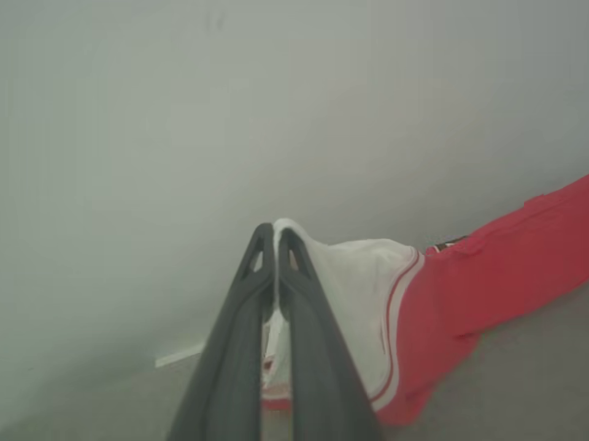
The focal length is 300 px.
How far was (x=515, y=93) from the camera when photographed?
39.4 cm

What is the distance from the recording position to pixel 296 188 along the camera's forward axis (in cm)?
39.3

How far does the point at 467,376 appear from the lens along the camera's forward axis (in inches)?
8.72

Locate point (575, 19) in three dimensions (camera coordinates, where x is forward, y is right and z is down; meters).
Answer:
(0.362, 0.365, -0.260)

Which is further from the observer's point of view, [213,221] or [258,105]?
[213,221]

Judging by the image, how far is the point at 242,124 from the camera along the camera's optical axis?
337mm

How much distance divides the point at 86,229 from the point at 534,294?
47.5 cm

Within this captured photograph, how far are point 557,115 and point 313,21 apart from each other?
0.394 m

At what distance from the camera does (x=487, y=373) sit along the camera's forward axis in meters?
0.220

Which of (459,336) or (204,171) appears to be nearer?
(459,336)

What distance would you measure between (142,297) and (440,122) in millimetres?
482

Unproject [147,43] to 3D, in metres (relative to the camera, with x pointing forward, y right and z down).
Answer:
(0.278, -0.143, -0.173)

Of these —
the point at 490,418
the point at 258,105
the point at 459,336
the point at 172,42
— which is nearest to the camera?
the point at 490,418

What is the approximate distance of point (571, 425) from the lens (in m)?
0.182

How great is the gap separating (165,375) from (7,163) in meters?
0.281

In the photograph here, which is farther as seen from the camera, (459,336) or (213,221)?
(213,221)

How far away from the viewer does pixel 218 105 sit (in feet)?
1.053

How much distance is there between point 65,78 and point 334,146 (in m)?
0.295

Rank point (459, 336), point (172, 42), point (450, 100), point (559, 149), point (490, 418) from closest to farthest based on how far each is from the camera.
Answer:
point (490, 418), point (459, 336), point (172, 42), point (450, 100), point (559, 149)

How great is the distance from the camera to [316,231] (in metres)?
0.435

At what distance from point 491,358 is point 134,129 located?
0.391 metres

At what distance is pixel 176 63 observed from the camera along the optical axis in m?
0.292

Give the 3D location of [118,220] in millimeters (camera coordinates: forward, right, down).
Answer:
(364, -218, -1)
